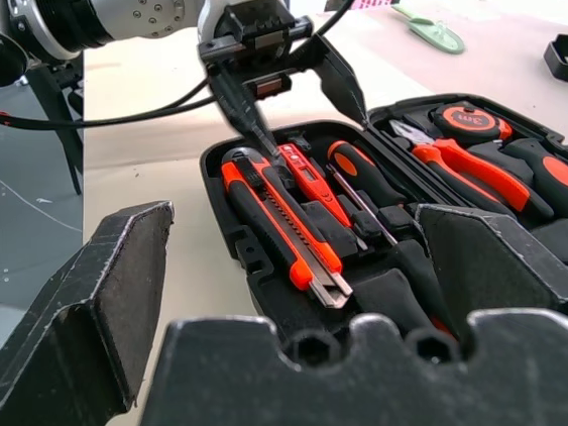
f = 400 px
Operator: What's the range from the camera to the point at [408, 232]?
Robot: 265 mm
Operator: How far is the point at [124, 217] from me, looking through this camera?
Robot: 77 mm
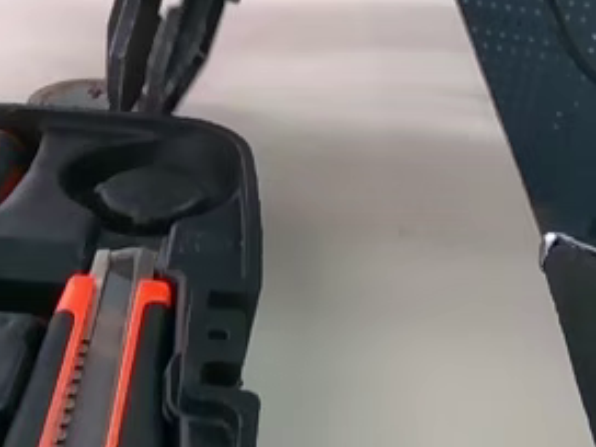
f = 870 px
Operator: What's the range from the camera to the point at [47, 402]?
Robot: 186 mm
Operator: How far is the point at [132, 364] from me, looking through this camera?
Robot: 197 mm
